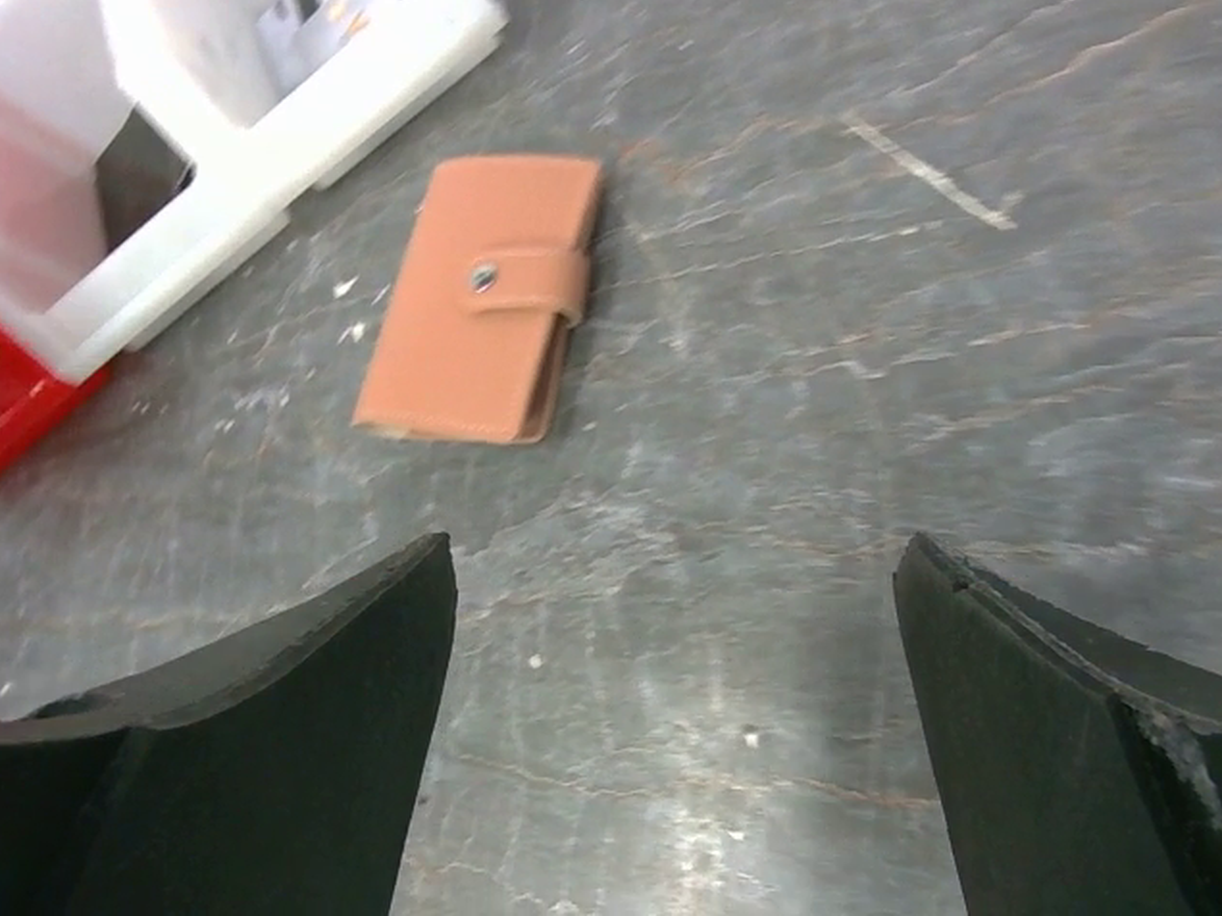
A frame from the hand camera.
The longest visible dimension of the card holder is 105mm.
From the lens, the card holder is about 272mm away.
